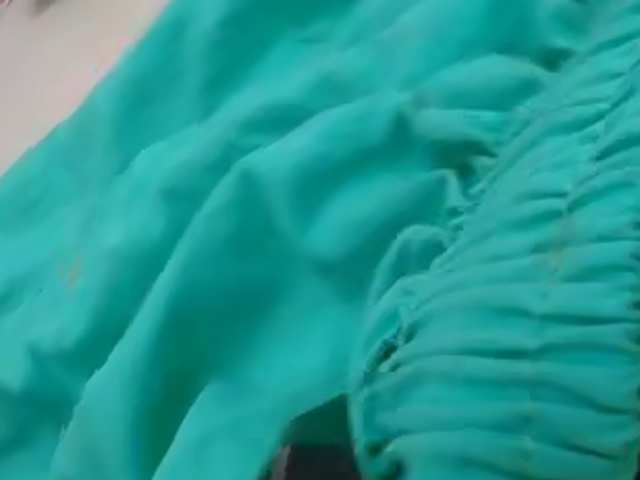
Prompt: In this picture, how far from the camera is the point at (460, 285)? Reply in plain English.
Response: 0.072 m from the camera.

Prompt: Find the real distance, not the image one, between the point at (611, 312) and the point at (460, 285). Reply in plain English.
Response: Best guess: 0.014 m.

Prompt: Give me the depth of the point at (481, 61). Reply in plain English.
Response: The point at (481, 61) sits about 0.121 m away.

Prompt: How far into the scene is the point at (638, 441), counting from the camera? Reply in plain English.
Response: The depth is 0.059 m.

Prompt: The point at (294, 204) or the point at (611, 312): which one is nearer the camera? Reply in plain English.
Response: the point at (611, 312)

Prompt: Estimate the real-world distance between the point at (229, 254) and the point at (294, 204). Reply in plain English.
Response: That's roughly 0.014 m.

Prompt: Give me the range from the camera to the point at (229, 254). Reply in plain English.
Response: I'd estimate 0.137 m.

